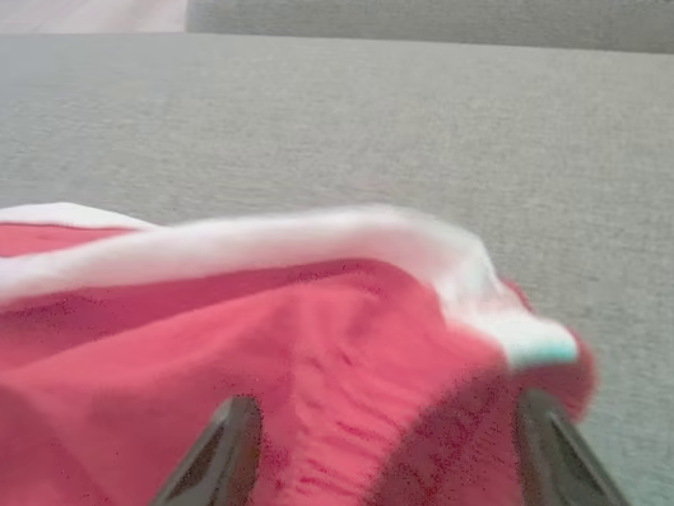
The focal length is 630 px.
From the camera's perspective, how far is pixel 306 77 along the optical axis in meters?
0.298

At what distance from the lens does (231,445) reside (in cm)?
9.2

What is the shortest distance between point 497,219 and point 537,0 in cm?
30.1

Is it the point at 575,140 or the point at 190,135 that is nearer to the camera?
the point at 575,140

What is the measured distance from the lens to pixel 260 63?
318 mm

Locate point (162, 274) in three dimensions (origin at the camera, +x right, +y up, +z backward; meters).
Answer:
(-0.040, -0.005, -0.147)

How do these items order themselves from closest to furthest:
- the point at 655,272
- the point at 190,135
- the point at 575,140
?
the point at 655,272, the point at 575,140, the point at 190,135

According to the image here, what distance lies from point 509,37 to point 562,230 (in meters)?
0.298

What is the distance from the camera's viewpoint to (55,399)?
4.56 inches

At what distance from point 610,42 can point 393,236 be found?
0.367 metres

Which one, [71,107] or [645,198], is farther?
[71,107]

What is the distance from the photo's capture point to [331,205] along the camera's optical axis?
8.33 inches

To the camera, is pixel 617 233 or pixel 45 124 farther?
pixel 45 124

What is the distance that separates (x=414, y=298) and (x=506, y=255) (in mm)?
74

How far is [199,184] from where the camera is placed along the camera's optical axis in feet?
0.771

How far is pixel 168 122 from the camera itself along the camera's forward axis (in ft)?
0.907

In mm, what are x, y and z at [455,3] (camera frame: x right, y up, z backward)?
(82, 169, -457)

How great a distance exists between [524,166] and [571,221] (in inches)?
1.29

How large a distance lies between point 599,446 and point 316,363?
7.2 centimetres

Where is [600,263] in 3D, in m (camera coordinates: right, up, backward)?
(0.075, -0.003, -0.175)

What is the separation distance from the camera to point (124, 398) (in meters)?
0.113

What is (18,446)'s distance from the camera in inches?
4.71

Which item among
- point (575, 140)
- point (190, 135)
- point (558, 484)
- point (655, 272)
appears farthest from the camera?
point (190, 135)
